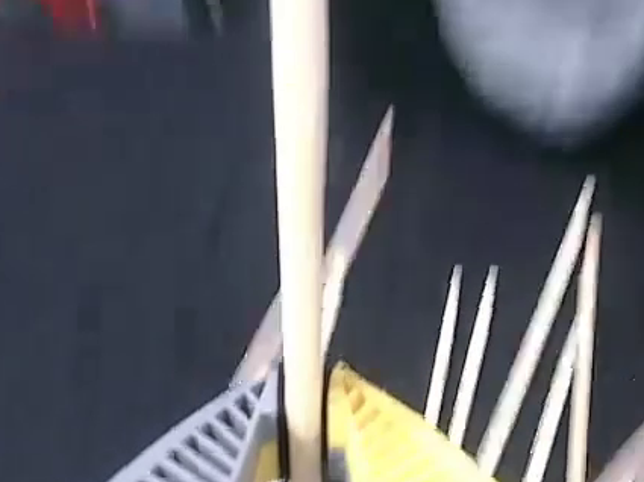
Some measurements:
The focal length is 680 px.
camera range to pixel (387, 229) - 37.4 cm.
Euclidean pixel (100, 84)–pixel (387, 229) - 23.7 cm.
pixel (226, 475) camera range - 10.1 cm.
depth of pixel (432, 26) - 44.5 cm.
pixel (100, 84) depth - 48.1 cm.
